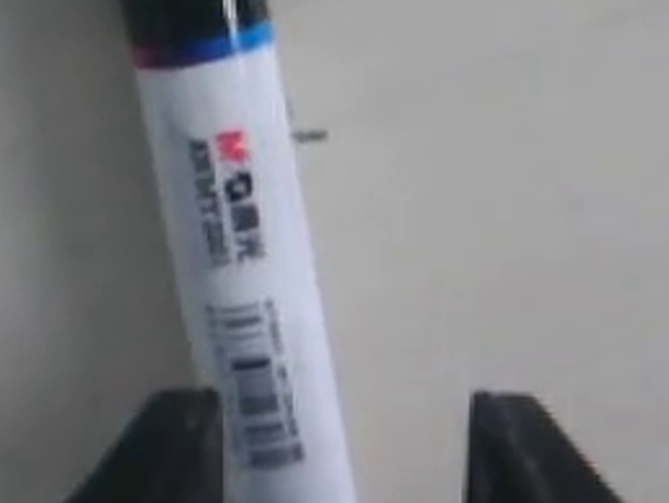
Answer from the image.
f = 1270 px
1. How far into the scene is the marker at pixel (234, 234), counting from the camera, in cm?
12.9 cm
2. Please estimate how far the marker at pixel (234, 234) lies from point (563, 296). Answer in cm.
4.3 cm
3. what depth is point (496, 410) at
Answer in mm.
112 mm
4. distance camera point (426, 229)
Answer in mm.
146 mm
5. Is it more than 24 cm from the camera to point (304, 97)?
nope
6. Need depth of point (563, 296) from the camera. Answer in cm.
15.0 cm
